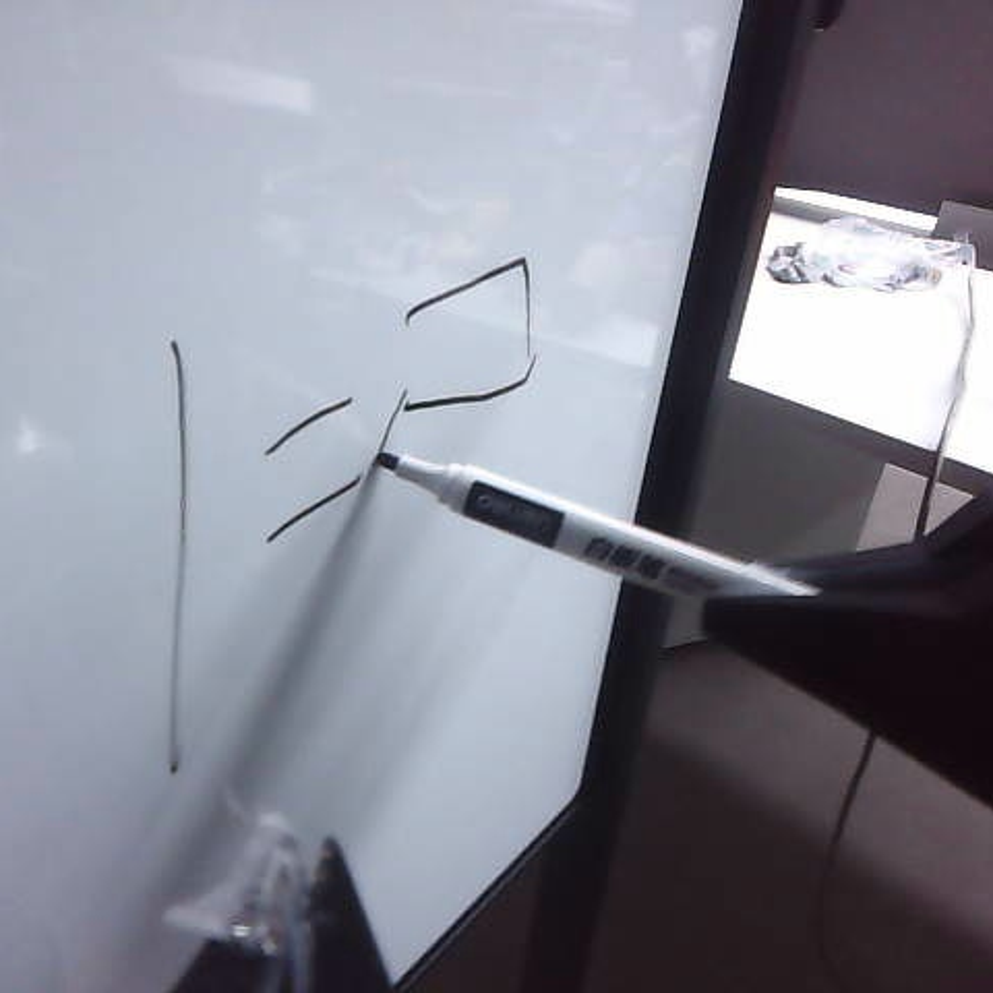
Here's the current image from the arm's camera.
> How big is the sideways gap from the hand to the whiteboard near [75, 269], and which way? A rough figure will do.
6 centimeters to the left.
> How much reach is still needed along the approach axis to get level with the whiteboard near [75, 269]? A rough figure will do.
12 centimeters.
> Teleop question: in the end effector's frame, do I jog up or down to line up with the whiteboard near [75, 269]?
Up.
